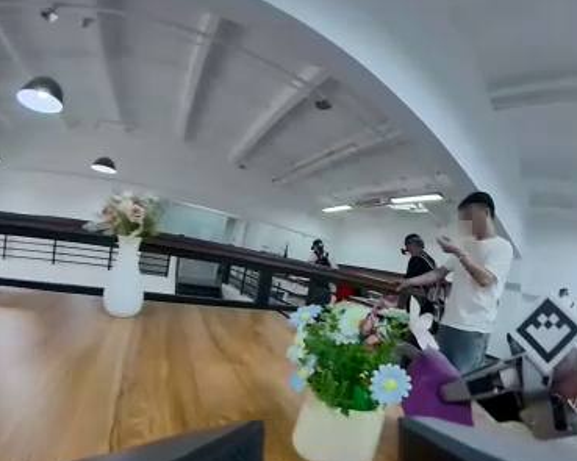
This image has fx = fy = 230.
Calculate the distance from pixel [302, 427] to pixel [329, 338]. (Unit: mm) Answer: Approx. 107 mm.
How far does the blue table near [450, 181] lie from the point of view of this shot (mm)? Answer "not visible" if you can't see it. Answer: not visible
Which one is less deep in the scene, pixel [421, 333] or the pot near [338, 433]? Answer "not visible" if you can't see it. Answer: The pot near [338, 433].
